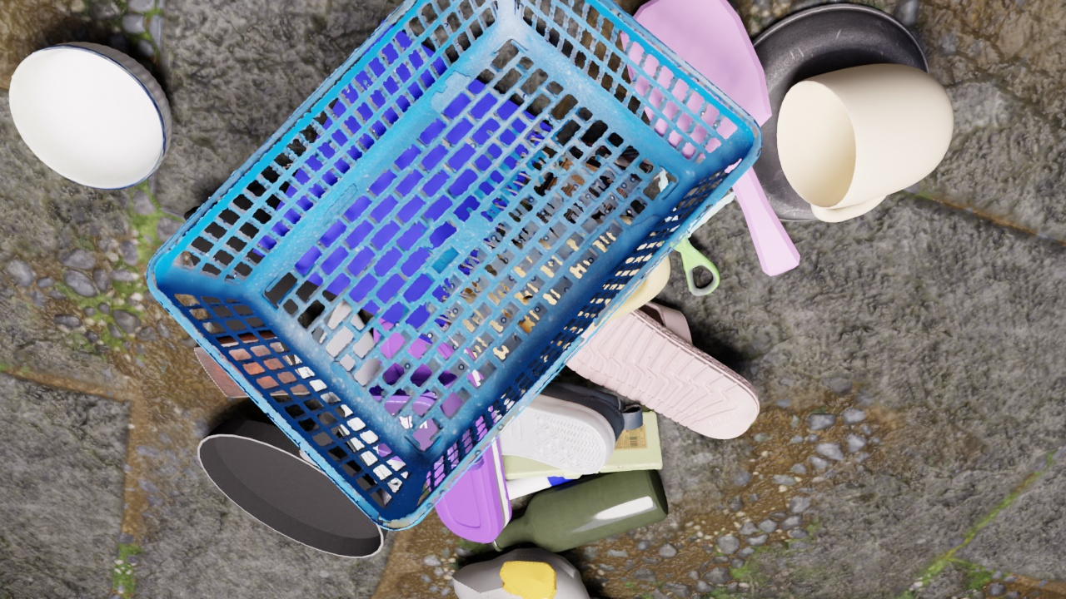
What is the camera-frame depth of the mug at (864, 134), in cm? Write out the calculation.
Opposite edges: (775, 142), (950, 142)
Real size parallel to the image plane ~ 13.1 cm
Apparent size = 950 - 775 = 175 px
Focal length ~ 760 px
Distance = focal length * real size / apparent size = 760 * 13.1 / 175 = 56.9 cm
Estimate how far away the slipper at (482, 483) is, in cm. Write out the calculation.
Opposite edges: (418, 340), (488, 542)
Real size parallel to the image plane ~ 20.6 cm
Apparent size = sqrt((488 - 418)**2 + (542 - 340)**2) = 214 px
Distance = focal length * real size / apparent size = 760 * 20.6 / 214 = 73.2 cm
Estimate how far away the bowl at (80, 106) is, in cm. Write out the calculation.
Opposite edges: (10, 113), (171, 113)
Real size parallel to the image plane ~ 13.2 cm
Apparent size = 171 - 10 = 161 px
Distance = focal length * real size / apparent size = 760 * 13.2 / 161 = 62.3 cm
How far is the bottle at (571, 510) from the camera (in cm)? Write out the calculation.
Opposite edges: (494, 541), (664, 490)
Real size parallel to the image plane ~ 20.5 cm
Apparent size = sqrt((664 - 494)**2 + (541 - 490)**2) = 177 px
Distance = focal length * real size / apparent size = 760 * 20.5 / 177 = 88.0 cm
